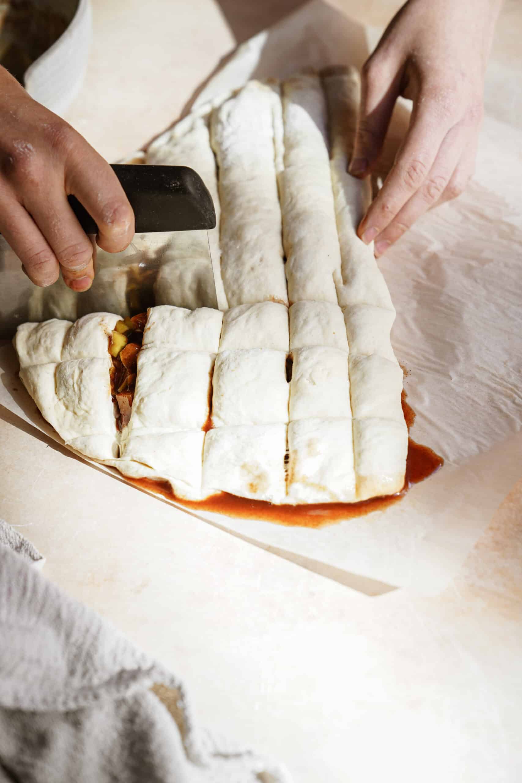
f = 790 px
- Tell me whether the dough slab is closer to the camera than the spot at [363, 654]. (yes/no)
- No.
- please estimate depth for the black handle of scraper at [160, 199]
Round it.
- 48 centimeters.
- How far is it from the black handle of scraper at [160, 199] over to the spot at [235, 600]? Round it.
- 25 centimeters.
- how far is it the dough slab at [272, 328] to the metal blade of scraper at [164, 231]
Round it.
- 10 centimeters.
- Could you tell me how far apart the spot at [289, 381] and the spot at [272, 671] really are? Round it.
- 18 centimeters.
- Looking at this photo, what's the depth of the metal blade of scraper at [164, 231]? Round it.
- 50 centimeters.
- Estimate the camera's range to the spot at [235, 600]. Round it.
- 47 centimeters.
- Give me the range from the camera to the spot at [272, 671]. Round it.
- 45 centimeters.
